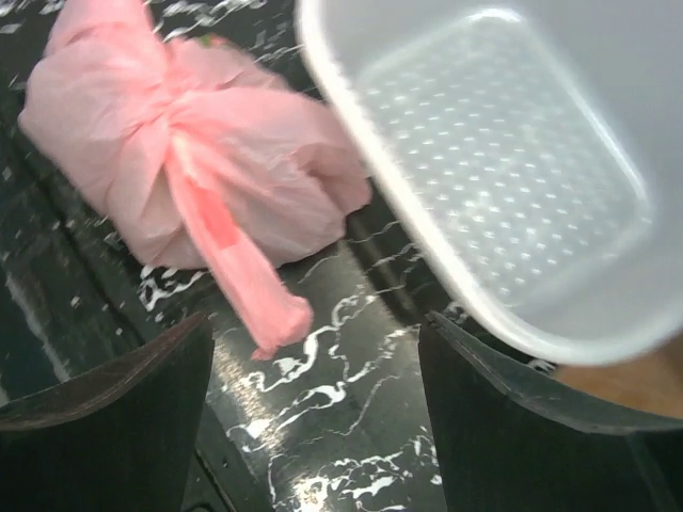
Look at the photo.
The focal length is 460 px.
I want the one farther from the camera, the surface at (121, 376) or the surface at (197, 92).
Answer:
The surface at (197, 92)
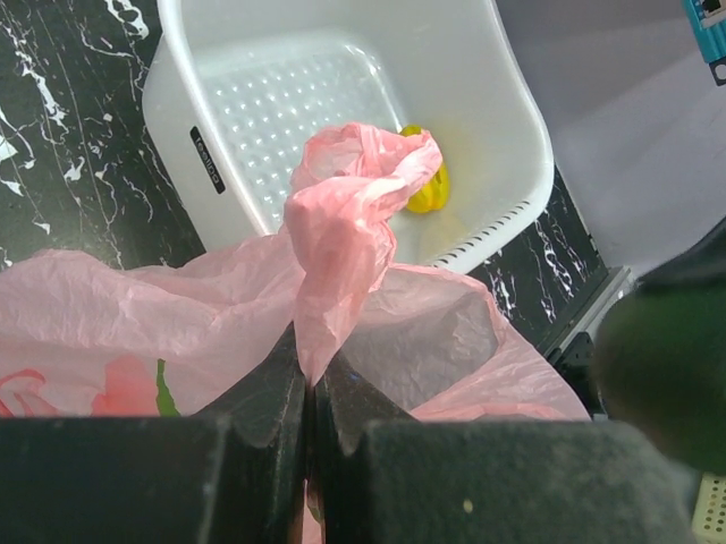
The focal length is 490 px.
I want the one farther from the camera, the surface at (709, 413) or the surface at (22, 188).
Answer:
The surface at (22, 188)
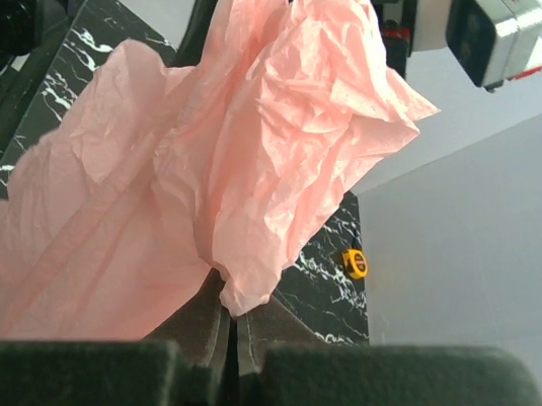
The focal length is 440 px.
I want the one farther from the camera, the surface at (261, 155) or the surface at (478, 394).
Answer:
The surface at (261, 155)
